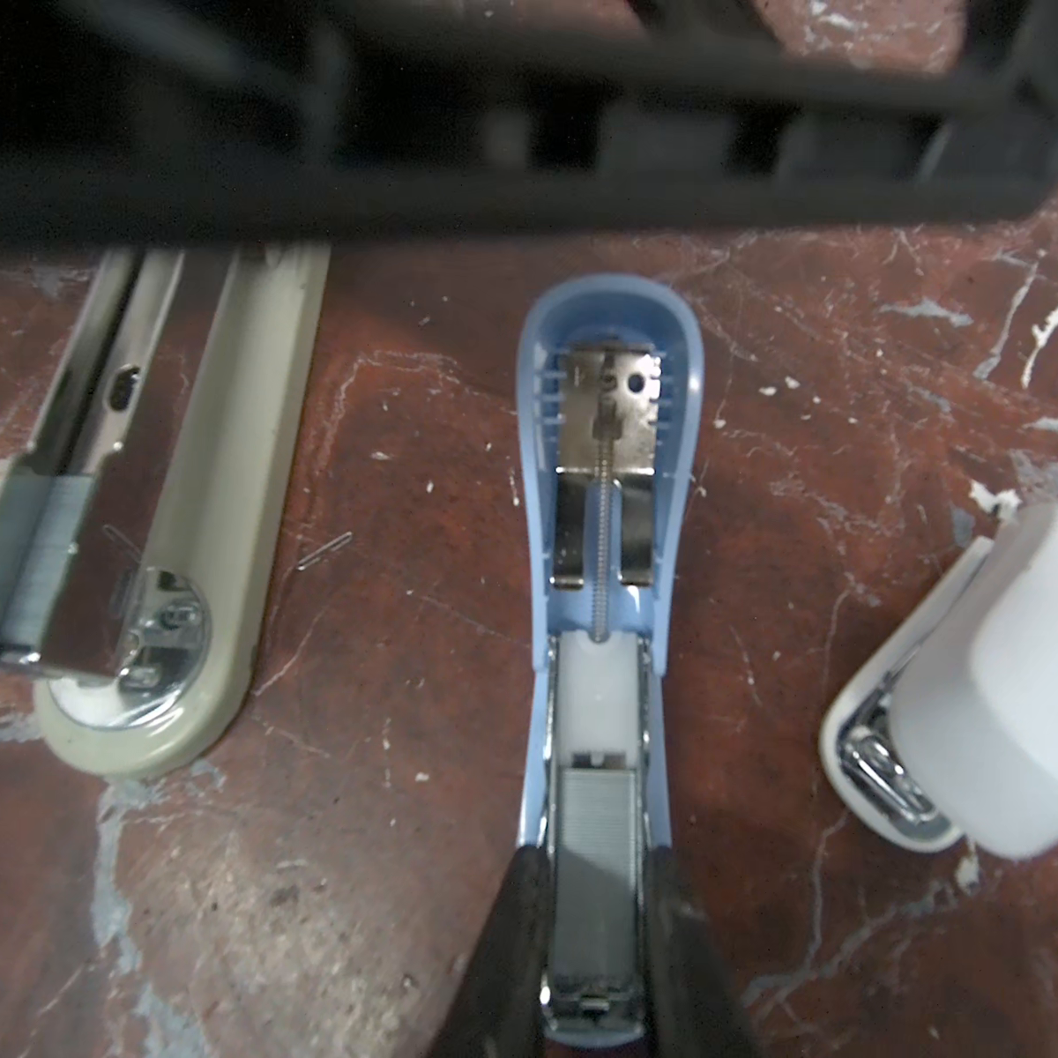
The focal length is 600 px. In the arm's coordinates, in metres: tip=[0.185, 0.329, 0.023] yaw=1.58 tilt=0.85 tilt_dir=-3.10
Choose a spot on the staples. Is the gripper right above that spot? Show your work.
Staples: pixel (597, 825)
Where the gripper would land: (580, 874)
Offset right in the picture ≈ 0.003 m
Offset up in the picture ≈ 0.007 m
Picture right, in the arm's axes = (cos(yaw), sin(yaw)) = (cos(1.58), sin(1.58)) = (-0.009, 1.000)
Picture up, in the arm's axes = (-sin(yaw), cos(yaw)) = (-1.000, -0.009)
Move = offset right × picture right + offset up × picture up = 0.003 × (-0.009, 1.000) + 0.007 × (-1.000, -0.009) = (-0.007, 0.003) m
Goal = tip + move = (0.185, 0.329) + (-0.007, 0.003) = (0.178, 0.332) m
Length of the move = √((-0.007)² + 0.003²) = 0.008 m
Lined up (within 0.02 m)? 0.008 < 0.02, so yes
